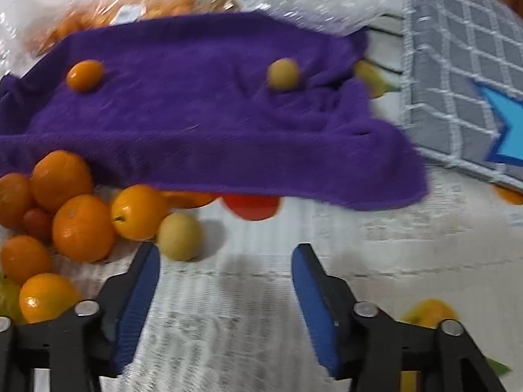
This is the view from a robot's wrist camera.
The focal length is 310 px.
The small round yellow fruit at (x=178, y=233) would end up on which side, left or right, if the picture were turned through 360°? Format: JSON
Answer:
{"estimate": "left"}
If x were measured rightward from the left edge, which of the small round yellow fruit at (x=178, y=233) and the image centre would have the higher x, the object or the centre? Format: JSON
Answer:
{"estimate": "the centre"}
